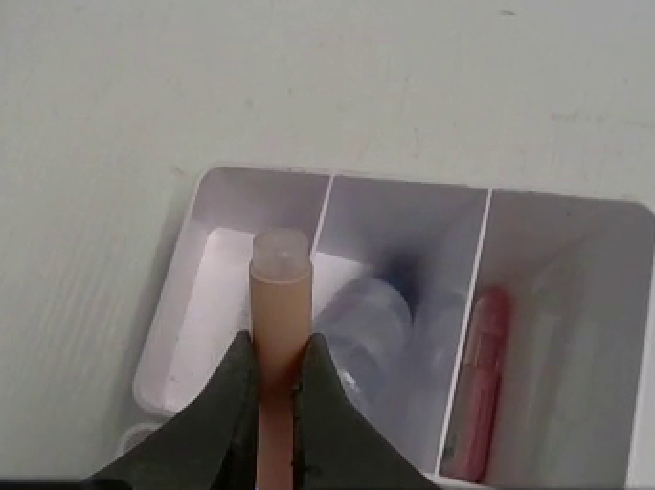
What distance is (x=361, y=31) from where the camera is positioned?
1.270 feet

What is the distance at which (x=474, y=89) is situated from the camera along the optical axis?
38.7 cm

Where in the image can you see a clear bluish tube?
[383, 330]

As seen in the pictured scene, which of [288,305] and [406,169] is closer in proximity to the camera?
[288,305]

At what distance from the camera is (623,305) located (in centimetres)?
23.1

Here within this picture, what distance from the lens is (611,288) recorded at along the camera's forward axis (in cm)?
24.0

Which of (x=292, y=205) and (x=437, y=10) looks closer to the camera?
(x=292, y=205)

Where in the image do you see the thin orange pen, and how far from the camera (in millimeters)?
(282,282), 135 millimeters

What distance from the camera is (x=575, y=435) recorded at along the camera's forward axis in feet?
0.766

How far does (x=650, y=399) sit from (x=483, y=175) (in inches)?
5.23

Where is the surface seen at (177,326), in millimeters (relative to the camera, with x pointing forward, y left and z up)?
(318, 64, -35)

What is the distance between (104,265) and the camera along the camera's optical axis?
1.103ft

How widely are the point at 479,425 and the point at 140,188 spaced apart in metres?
0.185

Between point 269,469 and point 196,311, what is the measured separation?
188mm

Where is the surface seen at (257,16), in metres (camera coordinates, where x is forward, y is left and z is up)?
(0.382, 0.035, 0.115)

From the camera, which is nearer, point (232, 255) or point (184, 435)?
point (184, 435)

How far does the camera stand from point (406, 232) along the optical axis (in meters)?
0.294

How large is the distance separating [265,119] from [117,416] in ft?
0.507

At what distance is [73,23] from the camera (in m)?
0.367
